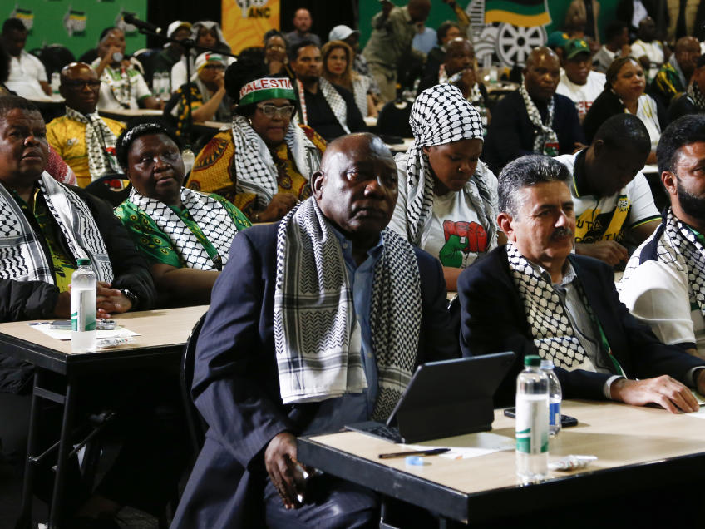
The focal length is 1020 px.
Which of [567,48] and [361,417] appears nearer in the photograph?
[361,417]

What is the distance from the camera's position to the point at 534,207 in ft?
8.86

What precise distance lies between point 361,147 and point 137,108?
25.3 ft

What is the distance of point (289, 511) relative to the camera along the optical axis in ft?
7.30

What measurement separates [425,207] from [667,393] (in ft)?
5.87

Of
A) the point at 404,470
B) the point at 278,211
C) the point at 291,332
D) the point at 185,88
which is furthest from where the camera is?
the point at 185,88

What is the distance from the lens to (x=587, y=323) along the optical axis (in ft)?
9.04

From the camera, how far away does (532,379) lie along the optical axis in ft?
6.27

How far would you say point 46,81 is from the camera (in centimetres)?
1032

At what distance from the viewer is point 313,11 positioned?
1353 cm

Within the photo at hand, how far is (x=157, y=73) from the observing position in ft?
33.6

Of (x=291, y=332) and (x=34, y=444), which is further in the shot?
(x=34, y=444)

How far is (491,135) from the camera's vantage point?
6910 millimetres

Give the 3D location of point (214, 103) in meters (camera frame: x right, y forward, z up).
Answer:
(-1.11, 8.20, 1.30)

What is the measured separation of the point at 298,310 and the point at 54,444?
1.20 meters

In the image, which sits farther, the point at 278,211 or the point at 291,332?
the point at 278,211

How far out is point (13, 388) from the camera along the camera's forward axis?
3313 mm

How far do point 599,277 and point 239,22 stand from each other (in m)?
10.5

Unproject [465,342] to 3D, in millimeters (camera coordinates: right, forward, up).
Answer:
(295, 2670, -204)

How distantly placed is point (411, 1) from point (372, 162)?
378 inches

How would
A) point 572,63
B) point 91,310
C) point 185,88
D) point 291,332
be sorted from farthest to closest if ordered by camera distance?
point 572,63, point 185,88, point 91,310, point 291,332

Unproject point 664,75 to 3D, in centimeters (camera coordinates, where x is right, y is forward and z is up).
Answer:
(311, 1012, 188)

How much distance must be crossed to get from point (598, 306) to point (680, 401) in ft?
1.40
